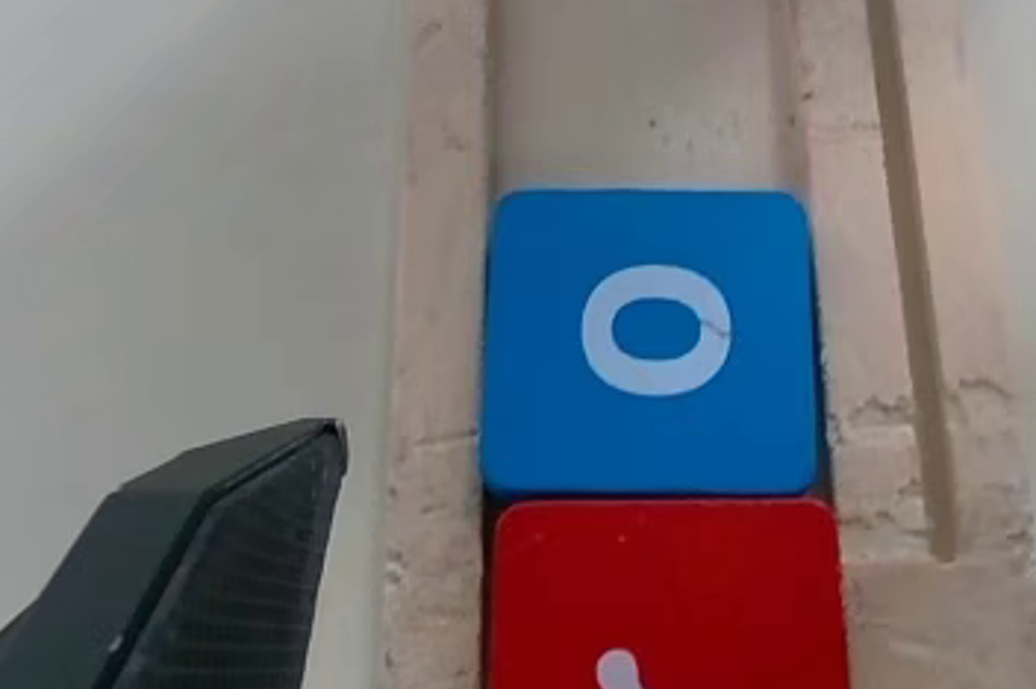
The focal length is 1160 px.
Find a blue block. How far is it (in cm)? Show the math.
Position in the image: (625, 390)
Endpoints: (487, 344), (813, 344)
Apparent span = 813 - 487 = 326 px
Real span: about 3.1 cm
Depth = focal length * real span / apparent span = 1160 * 3.1 / 326 = 11.0 cm
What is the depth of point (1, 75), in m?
0.142
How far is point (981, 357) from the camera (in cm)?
11.5
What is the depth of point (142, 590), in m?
0.066
